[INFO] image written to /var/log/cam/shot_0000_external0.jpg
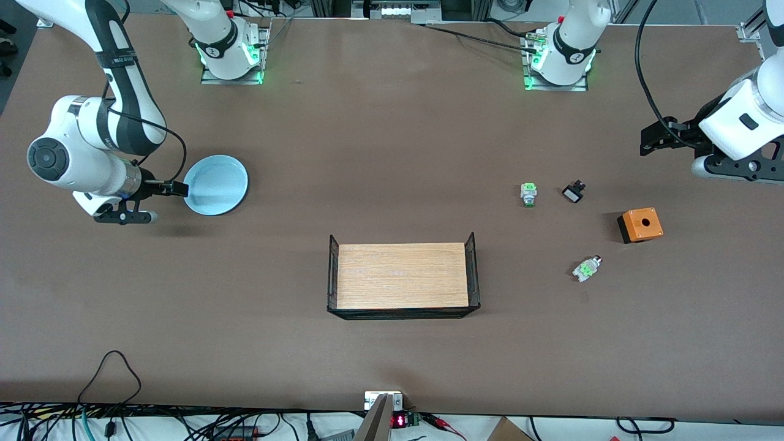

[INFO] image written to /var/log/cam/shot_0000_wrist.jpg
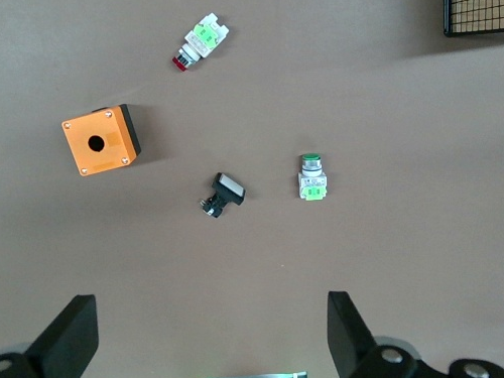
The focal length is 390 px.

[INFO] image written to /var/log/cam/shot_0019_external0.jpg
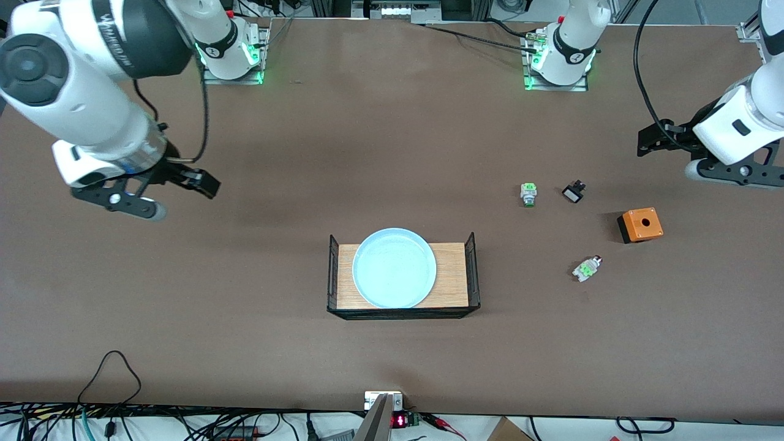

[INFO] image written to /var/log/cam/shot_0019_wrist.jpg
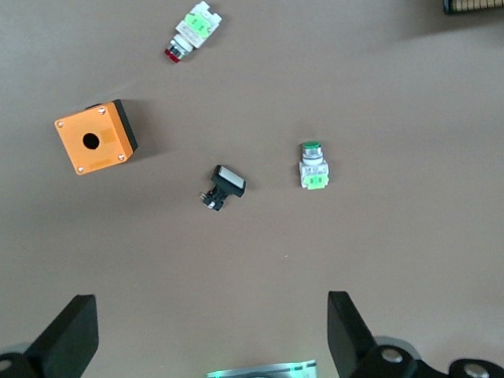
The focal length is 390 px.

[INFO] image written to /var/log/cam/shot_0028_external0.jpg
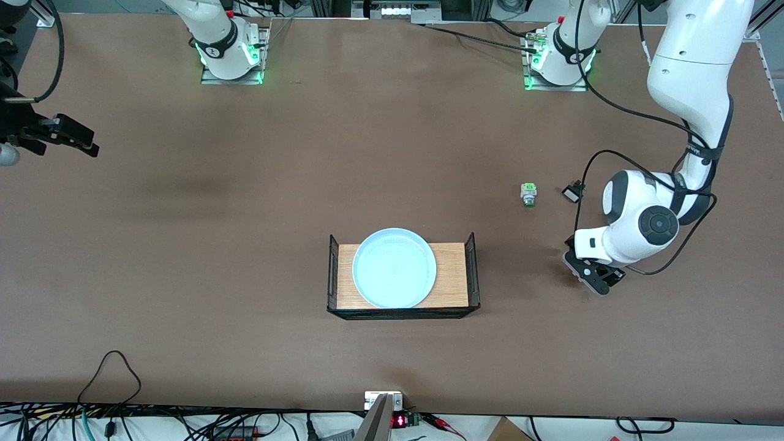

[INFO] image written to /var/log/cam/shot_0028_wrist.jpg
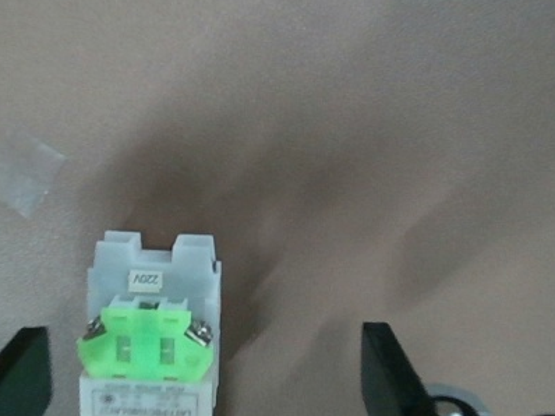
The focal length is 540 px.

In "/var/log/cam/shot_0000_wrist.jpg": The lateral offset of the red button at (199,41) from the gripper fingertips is 44 mm to the left.
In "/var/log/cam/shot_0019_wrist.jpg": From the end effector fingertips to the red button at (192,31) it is 403 mm.
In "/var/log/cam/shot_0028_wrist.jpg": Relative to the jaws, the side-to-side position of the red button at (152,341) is 14 mm to the left.
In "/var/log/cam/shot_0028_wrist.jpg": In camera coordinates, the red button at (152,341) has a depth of 146 mm.
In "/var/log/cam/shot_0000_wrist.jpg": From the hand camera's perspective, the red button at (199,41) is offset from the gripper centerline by 178 mm up.
